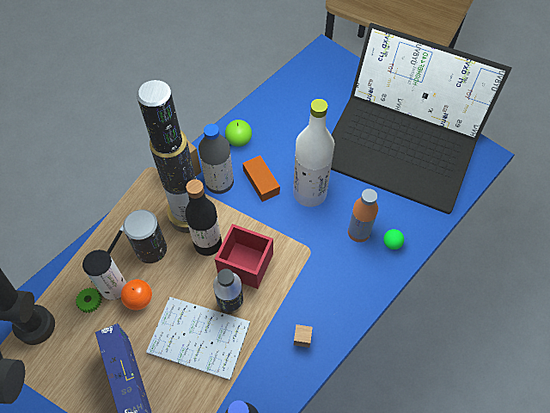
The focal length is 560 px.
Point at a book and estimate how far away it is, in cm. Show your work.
Position in the image: (198, 338)
Edges: (158, 324), (240, 351)
Apparent size = √((240 − 158)² + (351 − 324)²) = 86 px
Real size ≈ 17.0 cm
Depth = focal length × real size / apparent size = 560 × 17.0 / 86 = 110.7 cm
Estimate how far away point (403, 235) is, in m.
1.211
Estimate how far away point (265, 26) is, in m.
2.488
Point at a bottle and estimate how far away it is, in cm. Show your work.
Position in the image: (363, 216)
Edges: (352, 211), (374, 219)
Apparent size = √((374 − 352)² + (219 − 211)²) = 23 px
Real size ≈ 4.6 cm
Depth = focal length × real size / apparent size = 560 × 4.6 / 23 = 112.0 cm
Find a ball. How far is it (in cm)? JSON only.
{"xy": [394, 239], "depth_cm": 116.2}
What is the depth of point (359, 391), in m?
1.719
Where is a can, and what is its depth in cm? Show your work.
Position in the image: (145, 236)
Edges: (130, 244), (160, 229)
Apparent size = √((160 − 130)² + (244 − 229)²) = 34 px
Real size ≈ 6.4 cm
Depth = focal length × real size / apparent size = 560 × 6.4 / 34 = 105.4 cm
